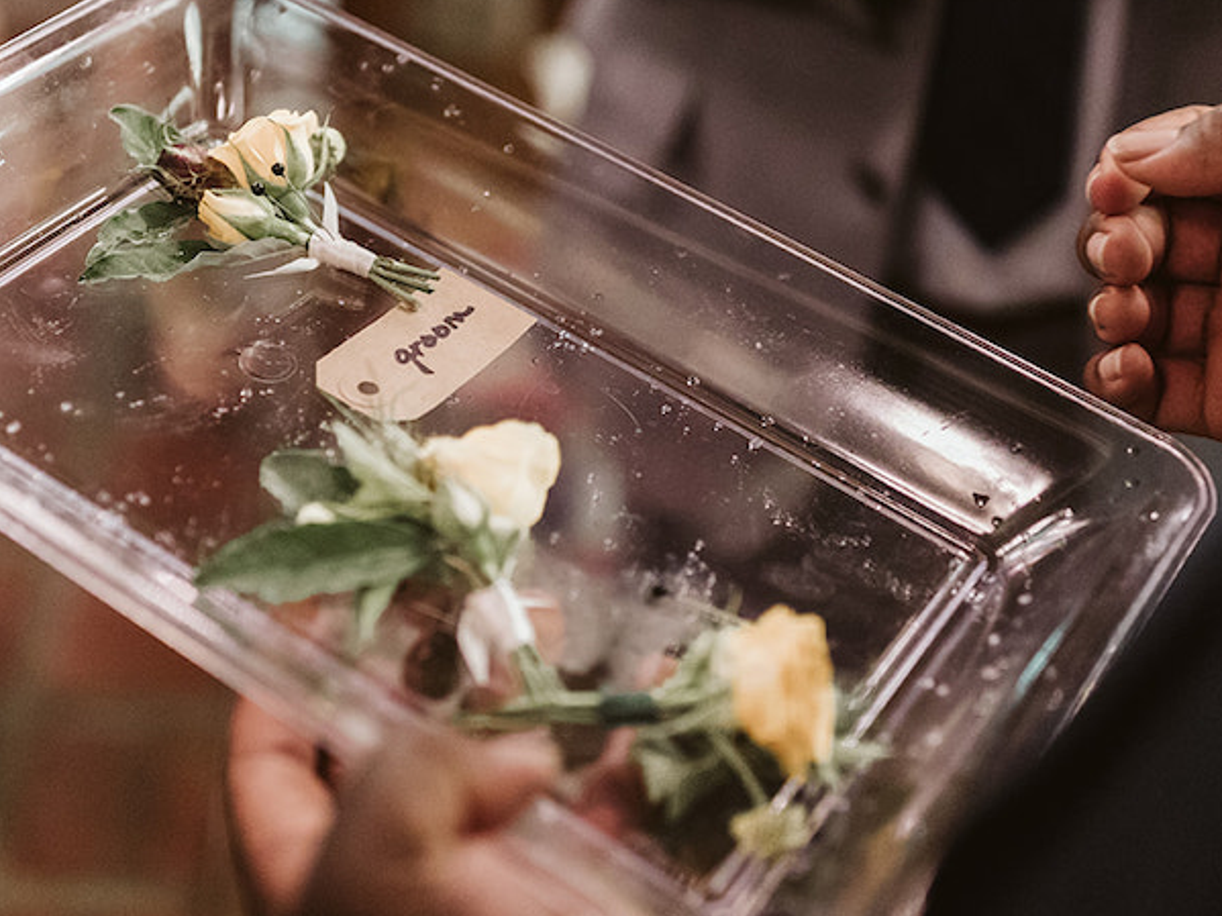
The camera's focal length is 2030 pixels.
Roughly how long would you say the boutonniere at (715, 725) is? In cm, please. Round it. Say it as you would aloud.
ten centimetres
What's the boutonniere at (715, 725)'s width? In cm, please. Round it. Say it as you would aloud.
five centimetres
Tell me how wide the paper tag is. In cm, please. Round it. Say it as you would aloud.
three centimetres
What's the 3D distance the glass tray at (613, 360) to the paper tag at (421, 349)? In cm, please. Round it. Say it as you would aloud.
six centimetres
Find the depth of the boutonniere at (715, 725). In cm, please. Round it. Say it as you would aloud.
forty-eight centimetres
